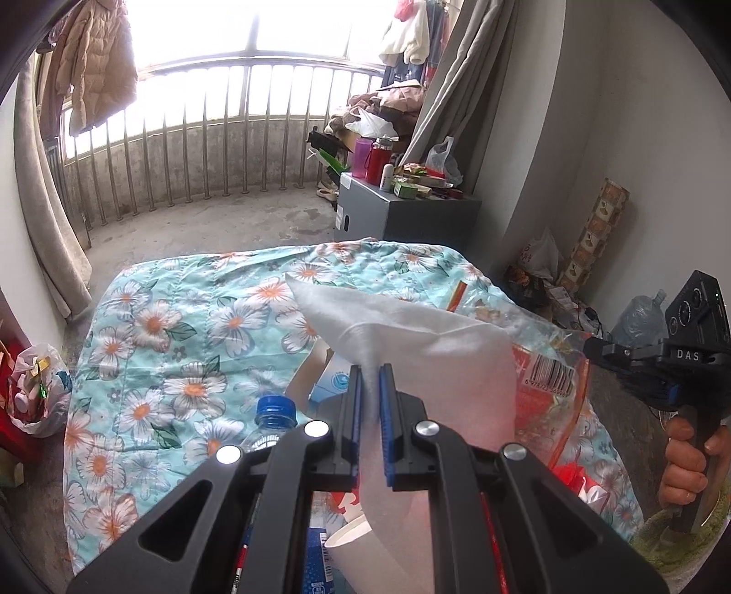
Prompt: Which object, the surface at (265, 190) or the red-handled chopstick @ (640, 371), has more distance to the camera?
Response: Not in view

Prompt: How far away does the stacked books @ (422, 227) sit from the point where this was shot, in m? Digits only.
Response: Stacked books not visible

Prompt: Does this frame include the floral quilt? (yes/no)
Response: Yes

